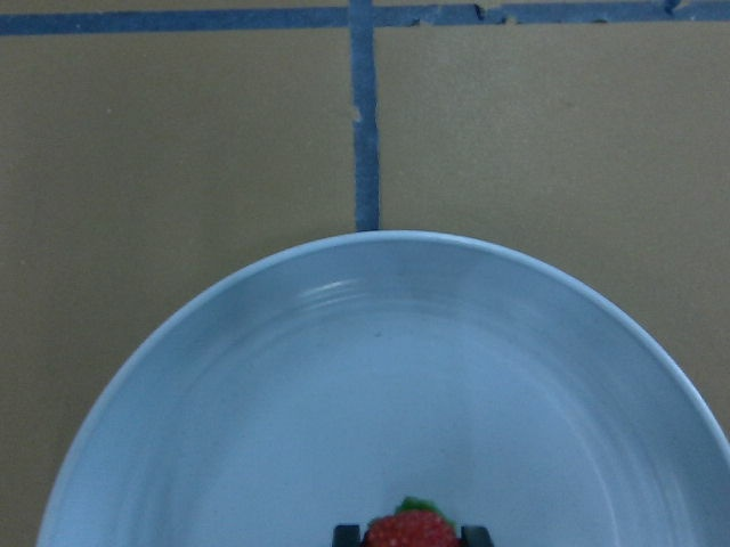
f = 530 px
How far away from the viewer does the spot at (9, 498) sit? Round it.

around 17 cm

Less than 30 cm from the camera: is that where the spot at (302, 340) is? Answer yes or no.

yes

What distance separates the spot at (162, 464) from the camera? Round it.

around 16 cm

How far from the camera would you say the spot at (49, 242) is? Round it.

around 19 cm

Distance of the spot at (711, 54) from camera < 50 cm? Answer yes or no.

yes

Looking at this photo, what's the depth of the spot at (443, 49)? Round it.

around 21 cm

